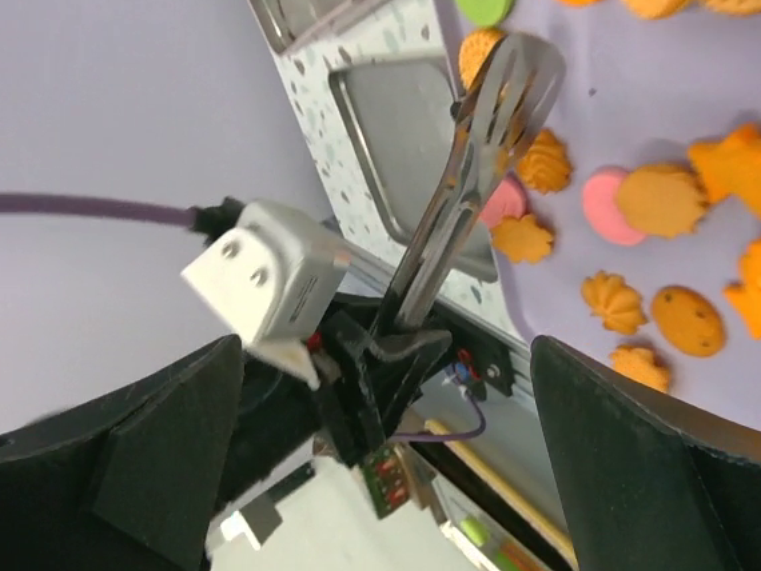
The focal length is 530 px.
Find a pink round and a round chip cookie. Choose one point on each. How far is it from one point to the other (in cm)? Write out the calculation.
Pink round: at (608, 222), depth ≈ 29.1 cm
Round chip cookie: at (688, 319), depth ≈ 28.0 cm
Gap in the image plane ≈ 6.6 cm
Depth gap = 29.1 - 28.0 = 1.1 cm
Distance = sqrt(gap in the image plane^2 + depth gap^2) = sqrt(6.6^2 + 1.1^2) = 6.7 cm
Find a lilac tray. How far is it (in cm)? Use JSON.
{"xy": [657, 86], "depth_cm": 23.3}
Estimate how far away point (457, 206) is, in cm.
26.3
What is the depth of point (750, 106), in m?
0.205
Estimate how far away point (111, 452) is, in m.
0.079
